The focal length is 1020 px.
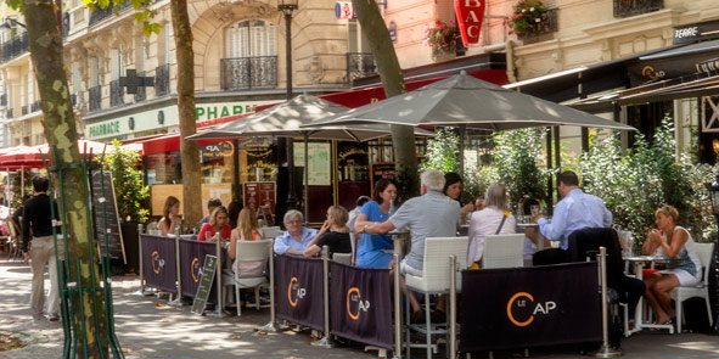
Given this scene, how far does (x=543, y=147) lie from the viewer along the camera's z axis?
17255 mm

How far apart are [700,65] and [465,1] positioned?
8781mm

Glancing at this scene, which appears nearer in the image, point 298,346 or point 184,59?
point 298,346

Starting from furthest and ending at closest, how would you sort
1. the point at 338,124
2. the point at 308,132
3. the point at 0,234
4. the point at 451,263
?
the point at 0,234 → the point at 308,132 → the point at 338,124 → the point at 451,263

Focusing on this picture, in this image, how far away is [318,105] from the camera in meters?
14.5

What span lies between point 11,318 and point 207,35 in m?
21.1

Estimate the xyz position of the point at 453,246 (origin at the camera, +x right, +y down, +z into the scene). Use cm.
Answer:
(81, 58, 876)

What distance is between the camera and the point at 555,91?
13393 mm

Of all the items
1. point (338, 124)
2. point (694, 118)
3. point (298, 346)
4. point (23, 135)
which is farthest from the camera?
point (23, 135)

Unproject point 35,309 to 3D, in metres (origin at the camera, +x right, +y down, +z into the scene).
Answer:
(-3.95, 1.59, 12.36)

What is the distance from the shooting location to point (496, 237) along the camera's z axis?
29.9 ft

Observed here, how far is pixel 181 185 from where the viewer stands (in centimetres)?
1865

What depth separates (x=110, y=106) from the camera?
127 ft

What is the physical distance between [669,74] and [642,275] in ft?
12.2

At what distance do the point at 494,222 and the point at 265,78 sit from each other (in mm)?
23249

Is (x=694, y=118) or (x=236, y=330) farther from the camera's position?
(x=694, y=118)

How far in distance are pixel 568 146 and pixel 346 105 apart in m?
5.21

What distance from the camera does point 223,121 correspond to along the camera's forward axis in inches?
843

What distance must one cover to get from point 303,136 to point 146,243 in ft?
9.24

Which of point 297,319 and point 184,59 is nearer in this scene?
point 297,319

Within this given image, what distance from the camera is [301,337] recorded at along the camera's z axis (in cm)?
1038

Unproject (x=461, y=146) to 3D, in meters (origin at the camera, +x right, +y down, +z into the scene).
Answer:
(1.20, -0.38, 11.91)

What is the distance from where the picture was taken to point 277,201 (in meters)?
17.5
